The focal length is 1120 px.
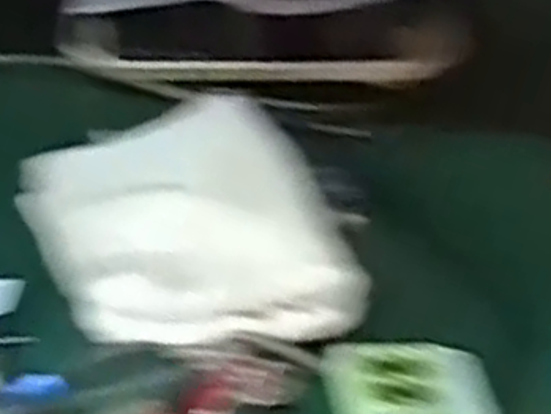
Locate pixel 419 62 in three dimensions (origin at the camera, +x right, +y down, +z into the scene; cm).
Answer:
(11.3, -11.5, 90.1)

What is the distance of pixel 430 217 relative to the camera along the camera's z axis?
863 mm

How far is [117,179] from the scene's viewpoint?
0.711m

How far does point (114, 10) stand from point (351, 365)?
37.7cm

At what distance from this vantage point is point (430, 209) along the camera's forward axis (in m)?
0.879

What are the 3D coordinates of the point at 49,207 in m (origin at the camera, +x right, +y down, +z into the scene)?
(-0.145, 0.001, 0.711)

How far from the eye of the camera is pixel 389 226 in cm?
83.1

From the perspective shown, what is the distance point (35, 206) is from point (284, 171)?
163 mm

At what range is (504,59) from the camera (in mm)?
1238

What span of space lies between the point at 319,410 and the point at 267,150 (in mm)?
187

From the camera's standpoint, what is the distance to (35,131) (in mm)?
945

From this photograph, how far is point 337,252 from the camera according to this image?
0.651m

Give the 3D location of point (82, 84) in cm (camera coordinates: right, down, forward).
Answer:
(-16.7, -10.6, 95.7)

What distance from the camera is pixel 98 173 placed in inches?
28.22

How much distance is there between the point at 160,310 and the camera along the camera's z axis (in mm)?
605
